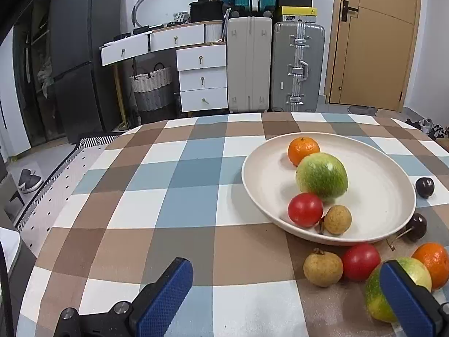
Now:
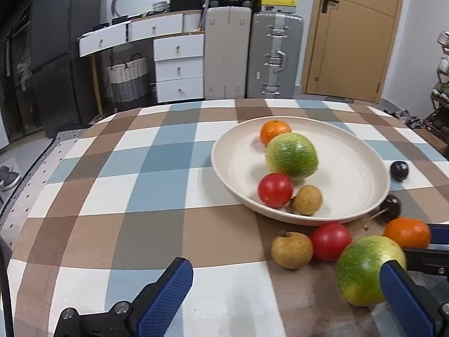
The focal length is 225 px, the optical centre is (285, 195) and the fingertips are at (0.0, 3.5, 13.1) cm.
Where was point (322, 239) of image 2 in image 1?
[352, 260]
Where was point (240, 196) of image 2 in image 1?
[270, 215]
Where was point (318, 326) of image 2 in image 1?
out of view
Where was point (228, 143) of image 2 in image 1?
[257, 160]
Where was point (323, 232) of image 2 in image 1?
[353, 253]
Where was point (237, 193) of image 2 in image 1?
[267, 212]
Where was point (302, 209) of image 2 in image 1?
[332, 229]
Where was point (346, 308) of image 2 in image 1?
[371, 325]
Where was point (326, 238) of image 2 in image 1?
[356, 258]
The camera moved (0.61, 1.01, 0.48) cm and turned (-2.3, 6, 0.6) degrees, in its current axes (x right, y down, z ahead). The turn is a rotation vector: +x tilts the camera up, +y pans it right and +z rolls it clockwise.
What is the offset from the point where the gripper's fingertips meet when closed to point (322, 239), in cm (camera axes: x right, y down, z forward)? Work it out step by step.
Same point in image 1: (352, 260)
Lens distortion: small
With the camera's turn undone = (352, 260) rotated by (2.3, -6, -0.6) degrees = (327, 248)
Parallax in y = 248 - 239 = 9 px, too small to triangulate
Estimated depth ~ 17.2 cm
Right of the camera ~ 2.9 cm
Down from the camera ~ 3.5 cm
From the fingertips = (right, down, depth) - fingertips = (2.9, 3.5, 17.2) - (0.0, 3.5, 13.1) = (2.9, 0.0, 4.1) cm
Between the fingers? no
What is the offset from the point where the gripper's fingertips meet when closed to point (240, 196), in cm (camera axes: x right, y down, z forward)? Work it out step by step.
Same point in image 1: (270, 215)
Lens distortion: too large to triangulate
Estimated depth ~ 18.5 cm
Right of the camera = (x - centre x) * depth / focal length = (240 - 285) * 18.5 / 225 = -3.7 cm
Down from the camera = (y - centre y) * depth / focal length = (196 - 195) * 18.5 / 225 = 0.1 cm
From the fingertips = (right, down, depth) - fingertips = (-3.7, 0.1, 18.5) - (0.0, 3.5, 13.1) = (-3.7, -3.4, 5.4) cm
Between the fingers? no
